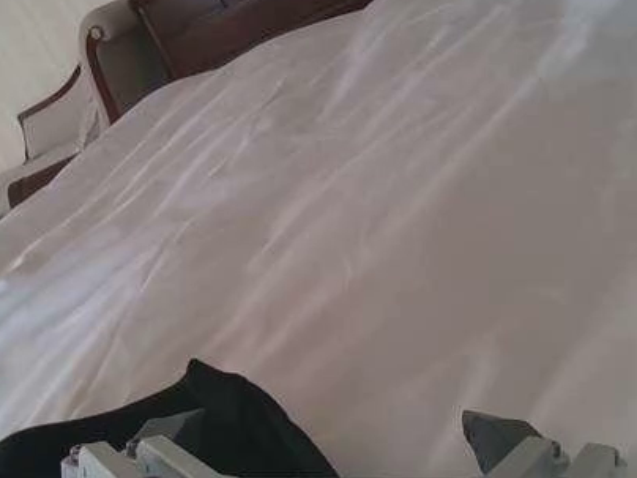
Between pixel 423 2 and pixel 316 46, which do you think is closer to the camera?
pixel 423 2

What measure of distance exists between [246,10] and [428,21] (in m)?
2.064

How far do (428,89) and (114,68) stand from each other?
2.464m

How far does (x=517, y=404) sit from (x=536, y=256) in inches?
3.95

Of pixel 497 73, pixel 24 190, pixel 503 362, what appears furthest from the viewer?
pixel 24 190

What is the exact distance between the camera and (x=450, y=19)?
0.814 meters

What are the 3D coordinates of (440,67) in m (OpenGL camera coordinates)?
(0.125, 0.176, -0.652)

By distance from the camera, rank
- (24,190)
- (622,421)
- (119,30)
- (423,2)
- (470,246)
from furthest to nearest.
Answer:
(119,30) → (24,190) → (423,2) → (470,246) → (622,421)

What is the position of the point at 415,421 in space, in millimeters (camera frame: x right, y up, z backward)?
(40, -77, -254)

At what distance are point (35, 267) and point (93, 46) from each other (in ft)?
7.335

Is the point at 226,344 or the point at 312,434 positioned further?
the point at 226,344

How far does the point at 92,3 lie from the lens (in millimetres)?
3260

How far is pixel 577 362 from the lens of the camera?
25.3 centimetres

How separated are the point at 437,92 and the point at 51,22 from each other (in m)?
3.299

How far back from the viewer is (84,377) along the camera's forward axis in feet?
1.338

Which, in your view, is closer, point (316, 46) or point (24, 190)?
point (316, 46)

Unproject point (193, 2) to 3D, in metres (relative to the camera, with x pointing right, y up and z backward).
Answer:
(-0.549, 1.027, -2.750)

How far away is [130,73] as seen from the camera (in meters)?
2.873

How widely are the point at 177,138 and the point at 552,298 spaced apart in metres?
0.733

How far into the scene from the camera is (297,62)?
101.0cm

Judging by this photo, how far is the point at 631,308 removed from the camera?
0.868 feet

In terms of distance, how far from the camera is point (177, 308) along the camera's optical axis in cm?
42.9

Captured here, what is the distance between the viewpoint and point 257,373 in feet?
1.077
